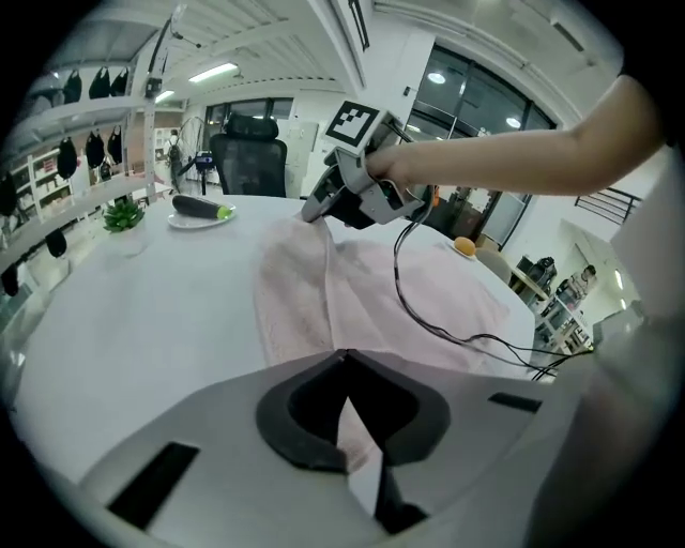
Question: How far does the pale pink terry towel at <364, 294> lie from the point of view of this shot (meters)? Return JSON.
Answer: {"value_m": 0.23}

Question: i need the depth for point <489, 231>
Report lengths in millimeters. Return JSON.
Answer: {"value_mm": 2817}

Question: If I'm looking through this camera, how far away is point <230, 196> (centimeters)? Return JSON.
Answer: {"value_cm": 41}

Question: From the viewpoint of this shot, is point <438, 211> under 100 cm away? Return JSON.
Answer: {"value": false}

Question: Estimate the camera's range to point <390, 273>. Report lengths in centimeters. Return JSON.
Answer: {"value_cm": 29}

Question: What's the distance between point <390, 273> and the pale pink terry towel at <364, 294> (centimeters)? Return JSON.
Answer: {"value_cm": 9}

